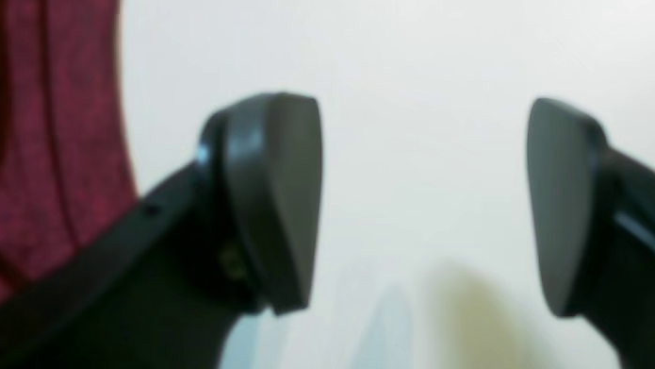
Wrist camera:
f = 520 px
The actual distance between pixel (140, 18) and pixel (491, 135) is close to 11.6 cm.
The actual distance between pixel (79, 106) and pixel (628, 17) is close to 19.1 cm.
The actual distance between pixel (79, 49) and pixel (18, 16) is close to 1.9 cm.
